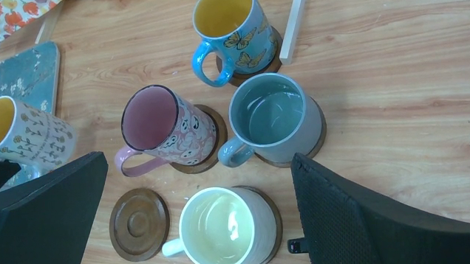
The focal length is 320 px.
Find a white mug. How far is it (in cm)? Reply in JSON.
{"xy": [227, 226], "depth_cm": 42.8}
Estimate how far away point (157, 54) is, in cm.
59.5
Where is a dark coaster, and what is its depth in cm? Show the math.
Position in the image: (140, 217)
Edges: (139, 188), (139, 261)
Apparent size = 261 − 188 = 73 px
True size ≈ 10.9 cm
Depth = focal length × true size ÷ apparent size = 320 × 10.9 ÷ 73 = 47.8 cm
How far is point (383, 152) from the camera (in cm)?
38.5
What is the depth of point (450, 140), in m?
0.358
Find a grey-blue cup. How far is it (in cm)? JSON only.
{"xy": [274, 113], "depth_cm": 44.3}
